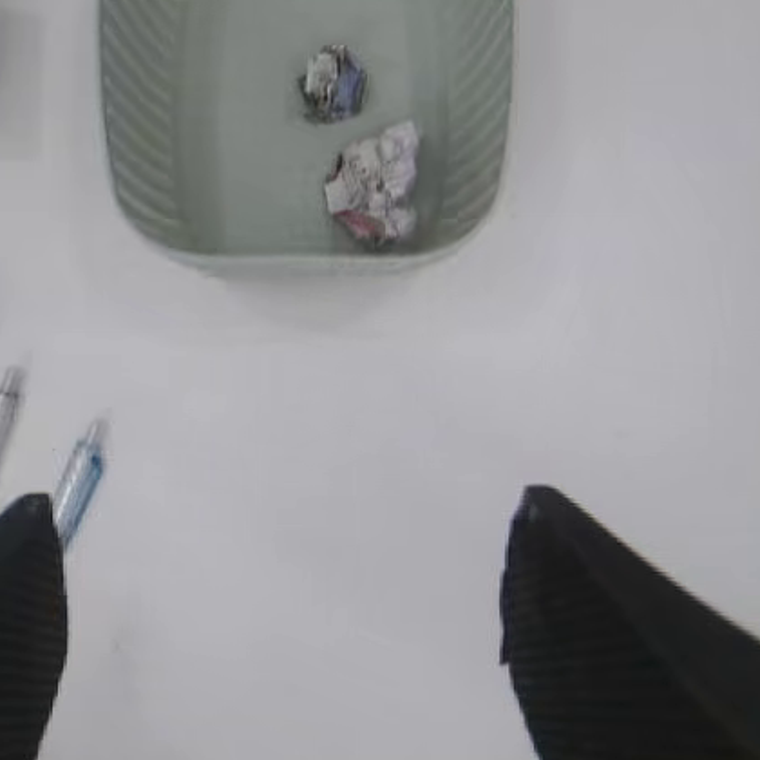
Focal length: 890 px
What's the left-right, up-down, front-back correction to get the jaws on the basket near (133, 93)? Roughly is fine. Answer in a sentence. From the current fingertip position, the basket is reached by moving 6 centimeters left, 1 centimeter up and 28 centimeters forward.
